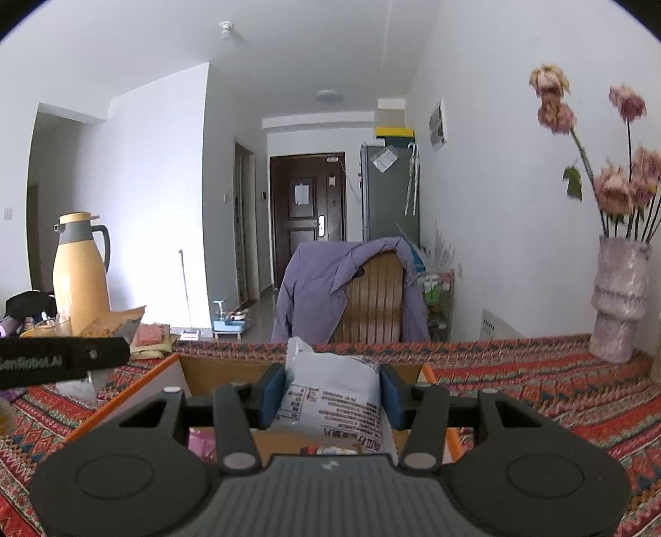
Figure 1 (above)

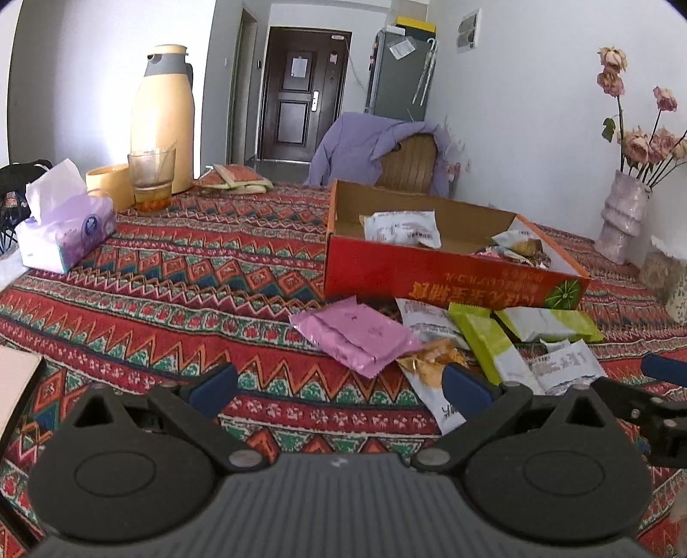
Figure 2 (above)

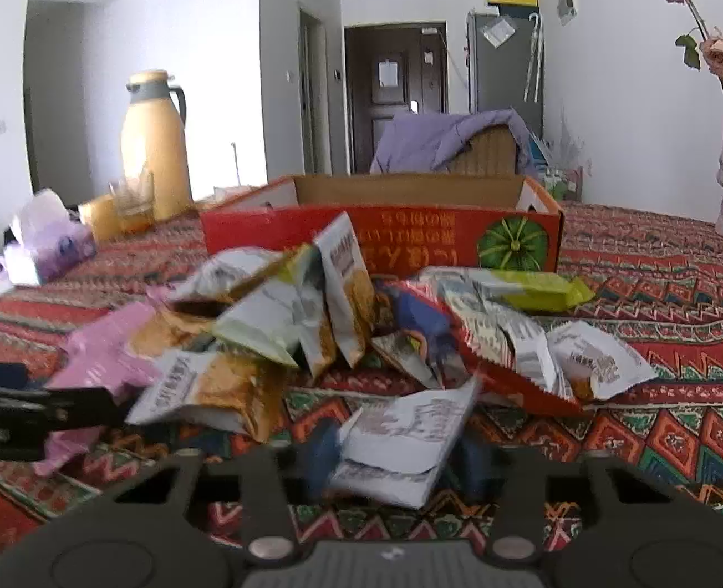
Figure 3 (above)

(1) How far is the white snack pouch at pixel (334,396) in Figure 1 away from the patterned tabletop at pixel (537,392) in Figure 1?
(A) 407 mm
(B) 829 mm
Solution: A
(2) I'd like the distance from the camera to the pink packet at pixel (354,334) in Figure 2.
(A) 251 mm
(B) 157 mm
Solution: A
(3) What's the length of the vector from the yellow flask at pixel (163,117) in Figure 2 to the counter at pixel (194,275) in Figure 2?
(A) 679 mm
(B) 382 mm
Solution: B
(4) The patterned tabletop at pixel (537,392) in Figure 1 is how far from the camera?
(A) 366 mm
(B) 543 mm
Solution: A
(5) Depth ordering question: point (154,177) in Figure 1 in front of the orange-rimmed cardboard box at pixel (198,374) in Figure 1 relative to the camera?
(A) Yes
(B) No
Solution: B
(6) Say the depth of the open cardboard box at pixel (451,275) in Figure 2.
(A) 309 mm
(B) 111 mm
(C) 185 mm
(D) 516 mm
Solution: A
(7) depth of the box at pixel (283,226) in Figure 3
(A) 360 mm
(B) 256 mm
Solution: A
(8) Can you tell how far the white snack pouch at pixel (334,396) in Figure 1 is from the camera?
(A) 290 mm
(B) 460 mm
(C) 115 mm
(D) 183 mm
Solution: C
